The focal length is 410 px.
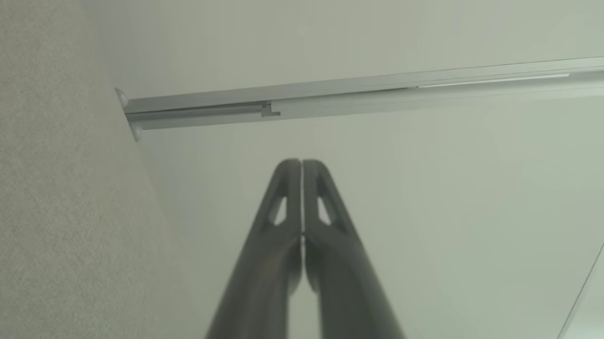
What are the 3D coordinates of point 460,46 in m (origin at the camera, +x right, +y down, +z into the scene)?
(0.251, -0.193, 0.627)

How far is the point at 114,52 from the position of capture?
2.124 feet

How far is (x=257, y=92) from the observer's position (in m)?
0.691

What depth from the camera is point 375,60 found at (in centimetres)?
65.4

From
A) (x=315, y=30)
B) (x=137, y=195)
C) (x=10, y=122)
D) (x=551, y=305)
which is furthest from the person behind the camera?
(x=551, y=305)

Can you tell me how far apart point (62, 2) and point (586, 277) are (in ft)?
3.751

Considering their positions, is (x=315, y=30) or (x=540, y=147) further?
(x=540, y=147)

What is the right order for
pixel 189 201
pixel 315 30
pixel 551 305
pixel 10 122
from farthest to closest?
pixel 551 305
pixel 189 201
pixel 315 30
pixel 10 122

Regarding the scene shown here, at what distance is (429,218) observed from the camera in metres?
0.855

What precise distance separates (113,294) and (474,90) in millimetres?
590

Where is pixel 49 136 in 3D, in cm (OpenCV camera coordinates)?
(-17.1, -2.2, 27.7)

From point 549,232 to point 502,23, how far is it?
1.635 feet

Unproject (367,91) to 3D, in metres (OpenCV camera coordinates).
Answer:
(0.110, -0.132, 0.687)

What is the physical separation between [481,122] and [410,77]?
0.161m

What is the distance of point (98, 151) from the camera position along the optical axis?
0.348 m

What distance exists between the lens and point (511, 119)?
0.708 meters

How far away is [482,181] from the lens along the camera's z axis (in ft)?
2.597

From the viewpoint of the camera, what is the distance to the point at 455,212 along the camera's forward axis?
33.15 inches

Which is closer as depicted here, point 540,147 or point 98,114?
point 98,114

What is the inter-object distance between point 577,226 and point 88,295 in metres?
0.918

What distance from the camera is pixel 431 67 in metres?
0.655

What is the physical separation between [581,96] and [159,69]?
70.7cm

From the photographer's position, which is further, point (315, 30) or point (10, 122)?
point (315, 30)
